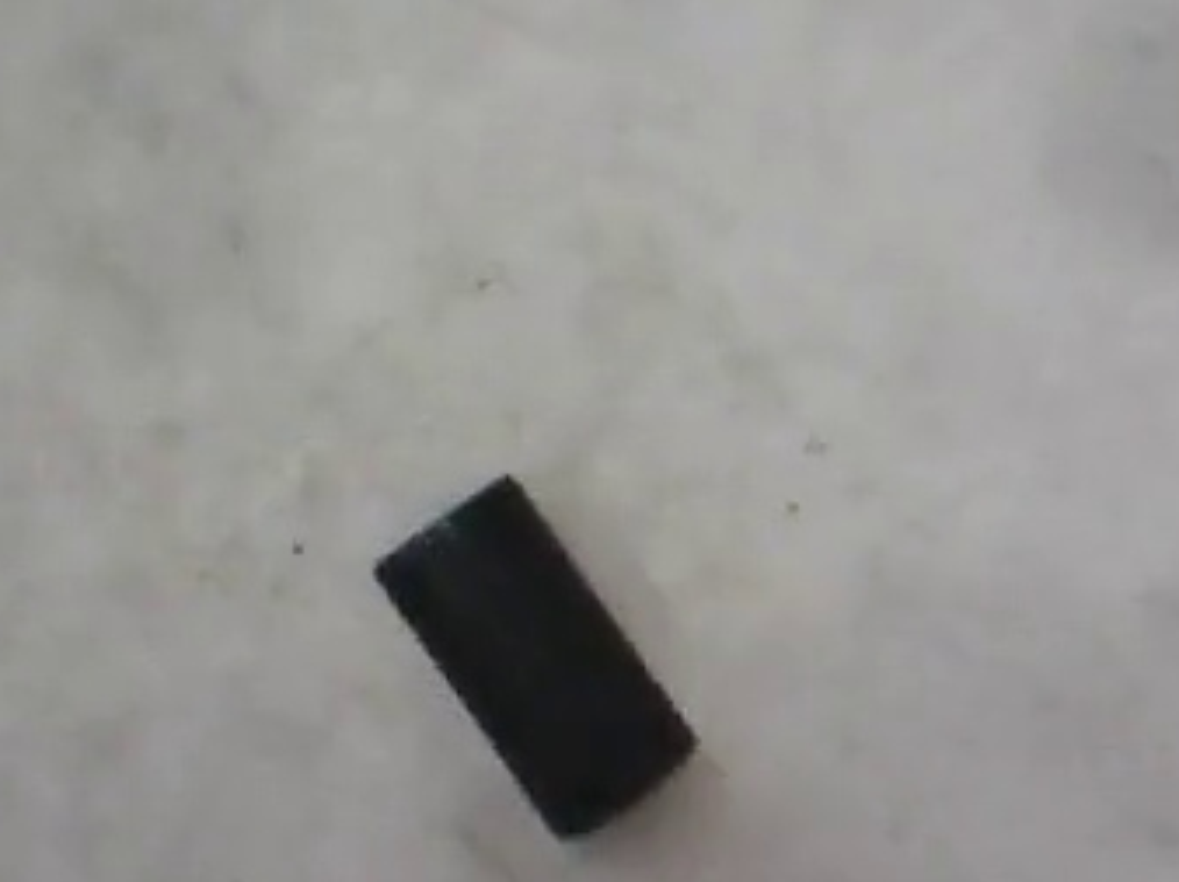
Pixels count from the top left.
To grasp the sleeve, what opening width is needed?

1.8 centimeters

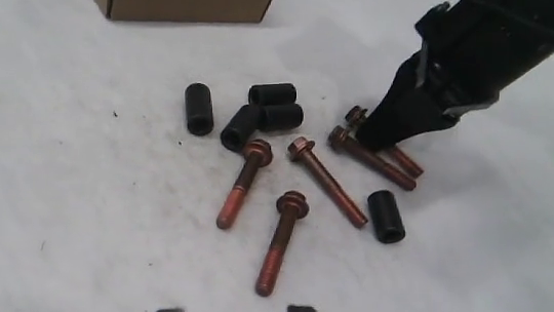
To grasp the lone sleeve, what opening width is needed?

1.7 centimeters

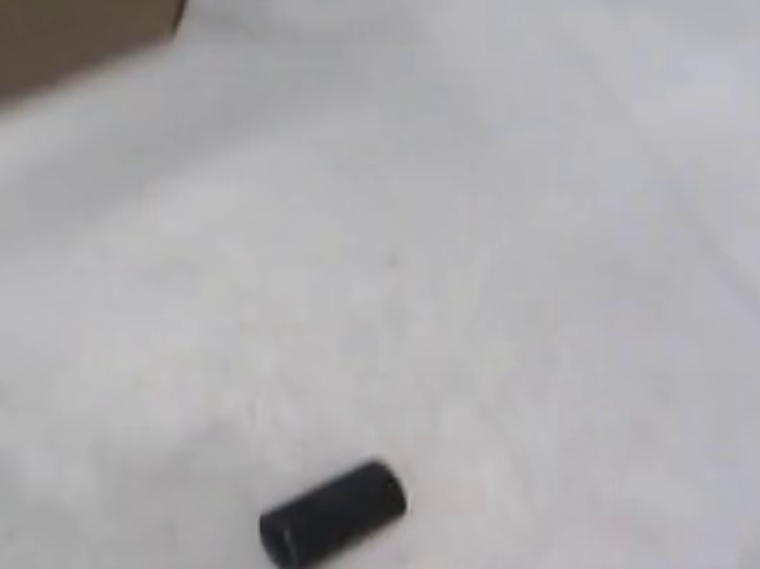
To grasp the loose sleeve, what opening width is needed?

1.9 centimeters

